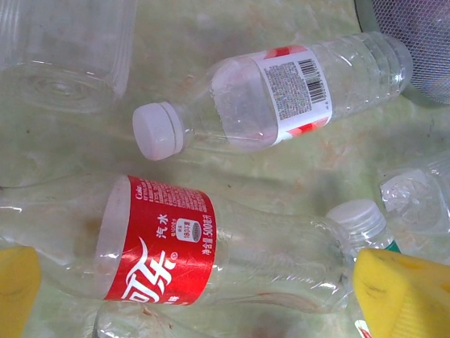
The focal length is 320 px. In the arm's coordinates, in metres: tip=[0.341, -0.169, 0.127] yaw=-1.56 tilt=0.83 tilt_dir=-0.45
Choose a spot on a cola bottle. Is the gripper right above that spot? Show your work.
Cola bottle: at (160, 250)
Spot straight below the gripper: (144, 233)
Gap right in the picture: about 0.008 m
Gap up in the picture: about -0.008 m
Picture right, in the arm's axes = (cos(yaw), sin(yaw)) = (cos(-1.56), sin(-1.56)) = (0.011, -1.000)
Picture up, in the arm's axes = (-sin(yaw), cos(yaw)) = (1.000, 0.011)
Move = gap right * picture right + gap up * picture up = 0.008 * (0.011, -1.000) + (-0.008) * (1.000, 0.011) = (-0.008, -0.008) m
Goal = tip + move = (0.341, -0.169) + (-0.008, -0.008) = (0.333, -0.177) m
Length of the move = sqrt((-0.008)^2 + (-0.008)^2) = 0.011 m
Lined up (within 0.02 m)? 0.011 < 0.02, so yes
